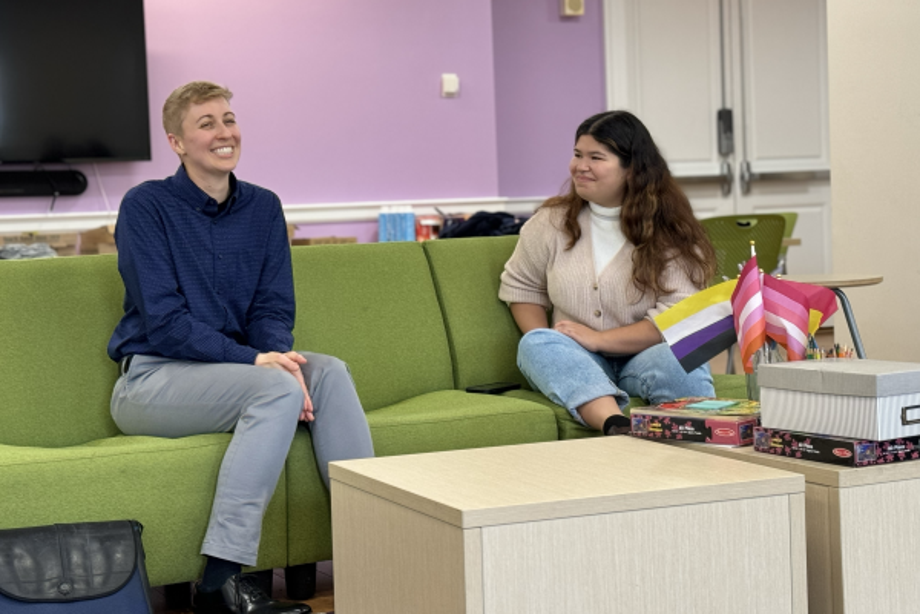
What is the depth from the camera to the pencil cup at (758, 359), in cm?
218.9
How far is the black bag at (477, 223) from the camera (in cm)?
461.7
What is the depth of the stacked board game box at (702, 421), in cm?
209.4
